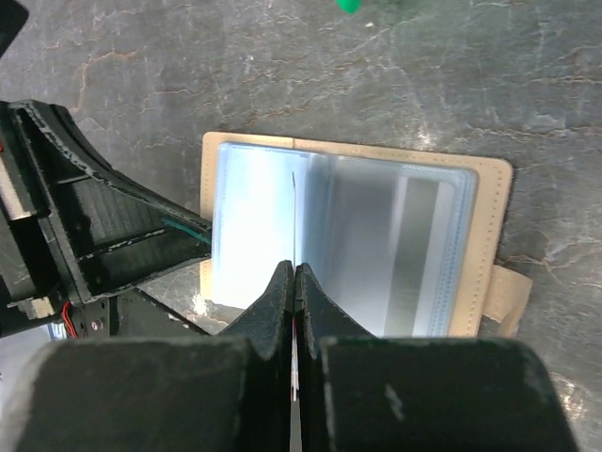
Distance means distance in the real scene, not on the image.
### How far from the point at (27, 278) is the point at (63, 164)?
5.6 centimeters

### Tell me the distance from the camera to the point at (101, 436).
2.9 centimeters

### How far off is the point at (308, 176) from whoever took this picture?
18.3 centimeters

### Estimate the distance between the camera and the point at (27, 278).
16.6 centimeters

### Does the gap between the lens and the point at (234, 221) exceed 40 centimeters? Return a boolean.
false

### Find the distance between the point at (63, 164) and the camera.
17.7 centimeters

### How much distance separates the camera from the point at (465, 66)?
14.3 centimeters

